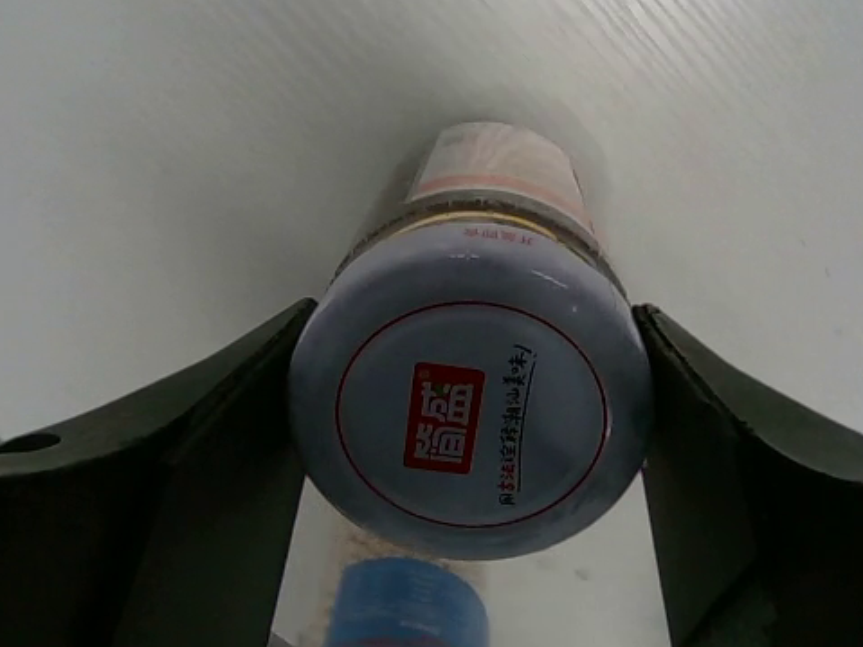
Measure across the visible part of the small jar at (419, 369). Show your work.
Actual size ≈ 5.6 cm
Opposite edges: (293, 421), (620, 288)
Apparent size = sqrt((620 - 293)^2 + (421 - 288)^2) = 353 px
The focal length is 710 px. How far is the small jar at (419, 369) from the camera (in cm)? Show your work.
Distance from the camera = focal length * actual size / apparent size = 710 * 5.6 / 353 = 11.3 cm
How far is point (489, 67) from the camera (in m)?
0.204
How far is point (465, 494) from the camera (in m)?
0.113
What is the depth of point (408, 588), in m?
0.201
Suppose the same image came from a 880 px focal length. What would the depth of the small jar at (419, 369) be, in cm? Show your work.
Distance from the camera = focal length * actual size / apparent size = 880 * 5.6 / 353 = 14.0 cm
